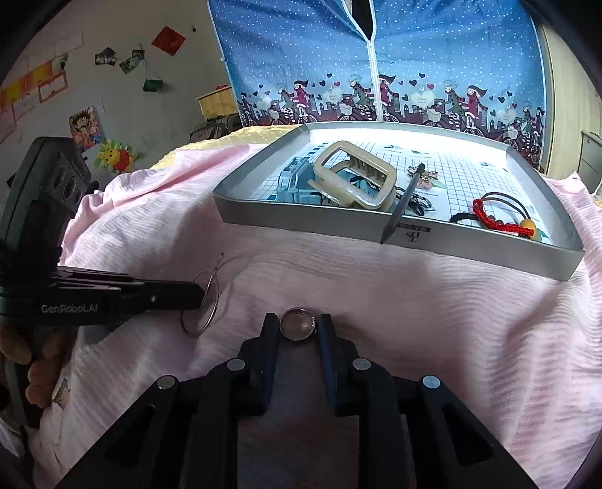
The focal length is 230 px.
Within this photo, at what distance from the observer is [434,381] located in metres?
0.063

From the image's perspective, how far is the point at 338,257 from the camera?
15.7 cm

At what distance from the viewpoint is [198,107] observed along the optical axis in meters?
1.857

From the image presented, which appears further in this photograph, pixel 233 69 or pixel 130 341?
pixel 233 69

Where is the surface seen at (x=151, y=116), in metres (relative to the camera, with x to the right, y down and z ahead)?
(-1.342, -1.329, 1.486)

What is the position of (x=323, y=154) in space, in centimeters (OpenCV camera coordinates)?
(1.9, -8.3, 16.4)

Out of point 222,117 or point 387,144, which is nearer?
point 387,144

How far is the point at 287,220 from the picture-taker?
0.602 feet

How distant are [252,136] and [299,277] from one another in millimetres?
389

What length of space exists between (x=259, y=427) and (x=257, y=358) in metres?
0.039

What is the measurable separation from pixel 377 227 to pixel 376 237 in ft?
0.035

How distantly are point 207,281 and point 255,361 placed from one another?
0.331 ft

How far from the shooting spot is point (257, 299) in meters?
0.141

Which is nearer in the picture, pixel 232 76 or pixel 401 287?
pixel 401 287

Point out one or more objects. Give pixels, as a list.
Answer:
- small ring (297, 328)

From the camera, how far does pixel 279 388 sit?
3.90 inches

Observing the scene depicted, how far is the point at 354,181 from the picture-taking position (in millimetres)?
185

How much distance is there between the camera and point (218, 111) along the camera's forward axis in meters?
1.267
